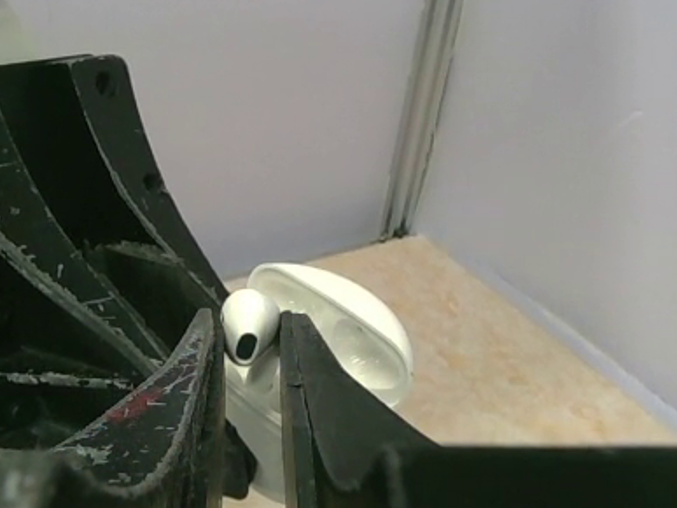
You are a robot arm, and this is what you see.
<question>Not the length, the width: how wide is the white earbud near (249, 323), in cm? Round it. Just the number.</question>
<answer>1</answer>
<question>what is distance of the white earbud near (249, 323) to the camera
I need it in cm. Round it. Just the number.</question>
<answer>14</answer>
